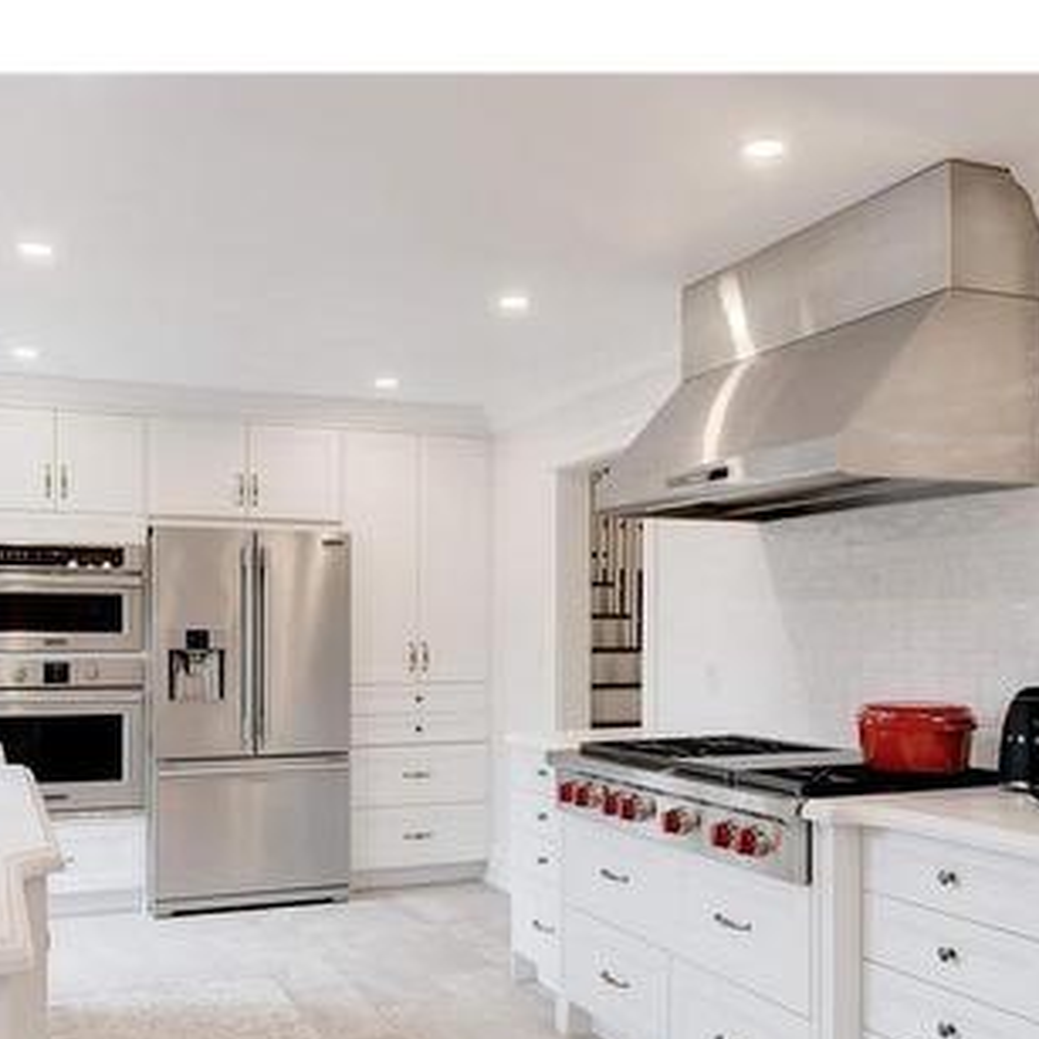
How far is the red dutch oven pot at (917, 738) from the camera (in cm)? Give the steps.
Endpoints: (856, 728), (976, 728)
Actual size ≈ 30.1 cm
Size in the image = 976 − 856 = 120 px
Focal length ≈ 1180 px
Distance = focal length × actual size / size in the image = 1180 × 30.1 / 120 = 296.0 cm
